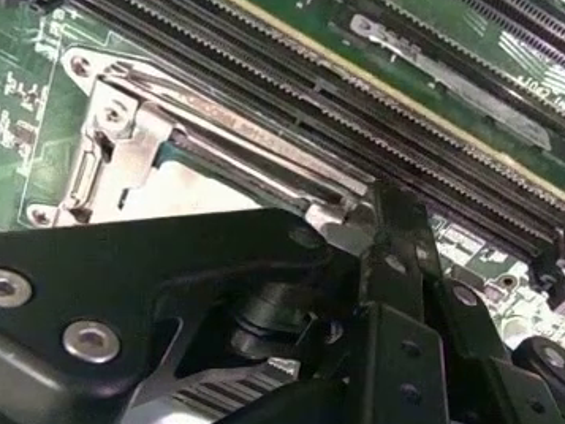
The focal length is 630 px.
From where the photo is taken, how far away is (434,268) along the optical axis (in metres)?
0.128

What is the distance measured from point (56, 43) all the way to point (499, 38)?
0.353 ft

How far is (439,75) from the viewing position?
5.29 inches

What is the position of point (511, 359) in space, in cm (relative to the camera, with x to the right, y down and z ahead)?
(4.2, 2.7, 11.0)

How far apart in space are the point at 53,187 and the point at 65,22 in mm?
53

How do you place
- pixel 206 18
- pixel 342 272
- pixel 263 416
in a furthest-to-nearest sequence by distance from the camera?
pixel 206 18 > pixel 342 272 > pixel 263 416

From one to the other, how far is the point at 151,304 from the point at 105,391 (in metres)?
0.016

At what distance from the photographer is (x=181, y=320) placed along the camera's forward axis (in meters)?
0.094

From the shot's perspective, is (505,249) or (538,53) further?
(505,249)

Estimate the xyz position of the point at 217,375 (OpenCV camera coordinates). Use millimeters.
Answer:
(-11, 28, 107)

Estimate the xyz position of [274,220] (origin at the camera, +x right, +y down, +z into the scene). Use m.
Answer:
(-0.001, 0.002, 0.116)

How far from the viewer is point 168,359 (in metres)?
0.097

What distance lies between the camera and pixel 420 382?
82mm

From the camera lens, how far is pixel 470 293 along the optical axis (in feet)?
0.412

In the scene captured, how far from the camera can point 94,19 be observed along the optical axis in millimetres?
154

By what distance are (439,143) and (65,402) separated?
110 mm

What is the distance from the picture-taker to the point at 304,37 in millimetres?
113

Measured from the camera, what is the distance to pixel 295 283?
0.352 feet

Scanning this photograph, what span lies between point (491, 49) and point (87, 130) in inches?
4.09

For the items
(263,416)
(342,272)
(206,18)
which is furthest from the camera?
(206,18)

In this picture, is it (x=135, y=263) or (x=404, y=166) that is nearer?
(x=135, y=263)

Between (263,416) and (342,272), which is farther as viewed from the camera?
(342,272)

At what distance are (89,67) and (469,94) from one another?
0.316 ft
